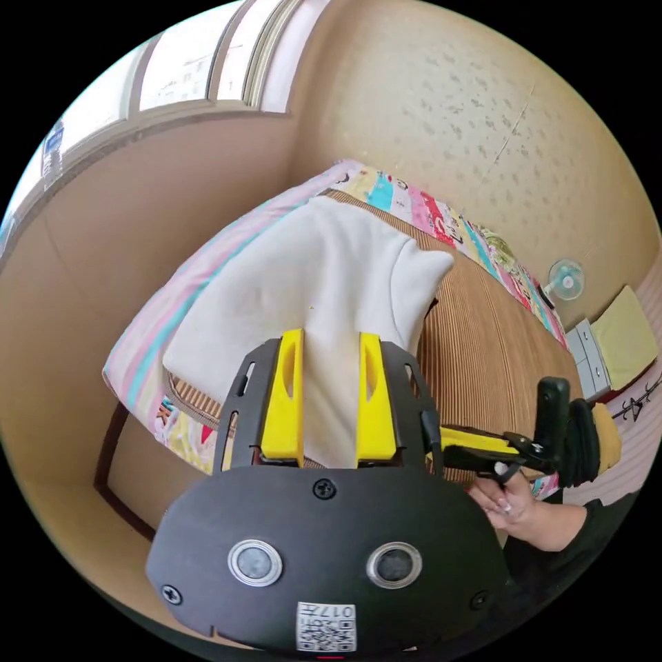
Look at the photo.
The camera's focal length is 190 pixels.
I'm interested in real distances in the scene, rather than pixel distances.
The distance from the point at x=464, y=225 to the point at x=349, y=180 is 39.7 inches.
Taking depth into account, the point at x=293, y=201 and the point at x=405, y=194 are 38.4 inches apart.
Of the point at x=293, y=201 and the point at x=405, y=194, the one farther from the camera is the point at x=405, y=194.
